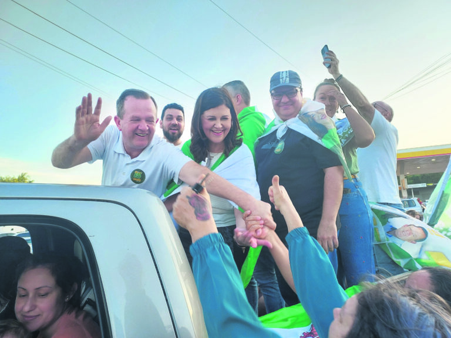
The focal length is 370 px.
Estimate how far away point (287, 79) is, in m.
1.893
